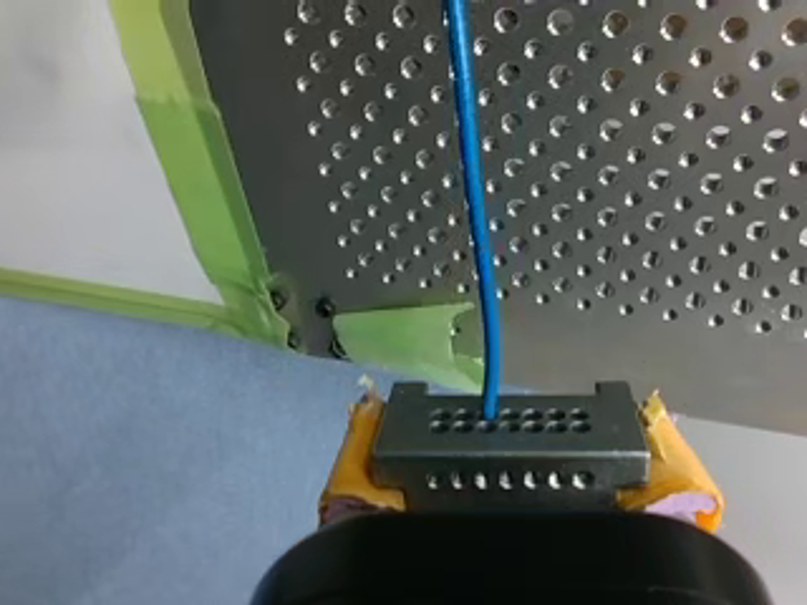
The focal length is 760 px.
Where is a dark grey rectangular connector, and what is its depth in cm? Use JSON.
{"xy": [548, 460], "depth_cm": 11.2}
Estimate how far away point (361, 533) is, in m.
0.082
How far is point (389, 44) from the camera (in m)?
0.298
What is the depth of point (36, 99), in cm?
37.5
